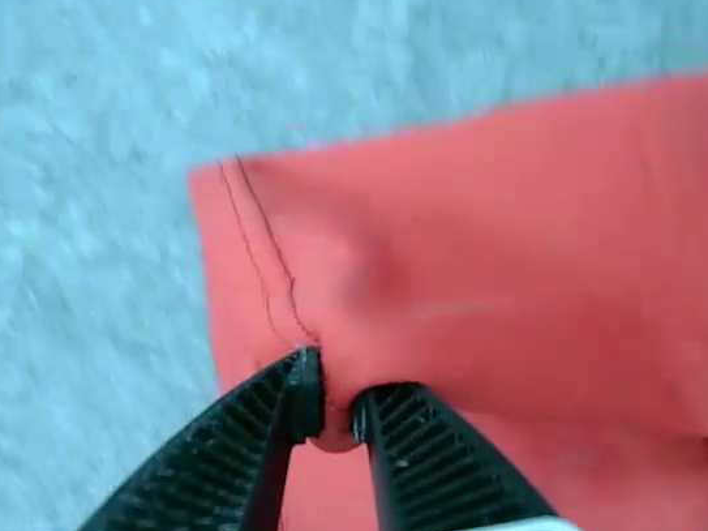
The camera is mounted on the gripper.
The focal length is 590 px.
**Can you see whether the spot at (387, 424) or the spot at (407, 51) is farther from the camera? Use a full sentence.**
In terms of distance to the camera, between the spot at (387, 424) and the spot at (407, 51) the larger belongs to the spot at (407, 51).

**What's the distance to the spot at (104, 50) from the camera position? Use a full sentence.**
The spot at (104, 50) has a depth from the camera of 236 millimetres.

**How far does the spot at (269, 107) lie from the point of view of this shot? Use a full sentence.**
Judging by eye, the spot at (269, 107) is 222 millimetres from the camera.

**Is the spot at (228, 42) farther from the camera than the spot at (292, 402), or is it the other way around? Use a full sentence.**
Ranking the spot at (228, 42) and the spot at (292, 402) by depth, the farther comes out as the spot at (228, 42).

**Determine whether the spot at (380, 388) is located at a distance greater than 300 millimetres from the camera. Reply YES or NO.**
NO

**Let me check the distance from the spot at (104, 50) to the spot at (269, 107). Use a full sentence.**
The actual distance between the spot at (104, 50) and the spot at (269, 107) is close to 73 millimetres.

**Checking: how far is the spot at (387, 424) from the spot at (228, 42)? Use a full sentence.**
The spot at (228, 42) lies at a distance from the spot at (387, 424) of about 173 millimetres.

